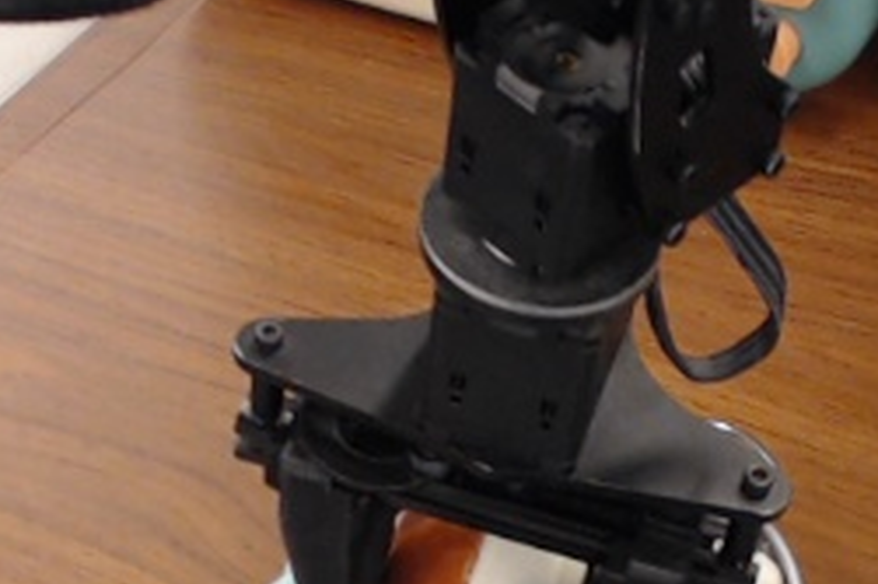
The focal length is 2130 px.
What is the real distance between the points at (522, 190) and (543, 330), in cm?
2.8
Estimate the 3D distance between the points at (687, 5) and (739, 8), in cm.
1.5
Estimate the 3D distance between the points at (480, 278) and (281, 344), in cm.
6.1
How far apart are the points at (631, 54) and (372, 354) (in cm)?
8.6
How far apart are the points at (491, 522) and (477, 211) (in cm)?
7.5
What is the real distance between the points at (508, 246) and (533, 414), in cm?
3.6
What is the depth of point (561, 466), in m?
0.369
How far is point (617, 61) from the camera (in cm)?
31.9
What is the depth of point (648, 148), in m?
0.307
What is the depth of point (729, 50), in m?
0.308
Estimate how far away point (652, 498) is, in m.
0.372
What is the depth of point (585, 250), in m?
0.330
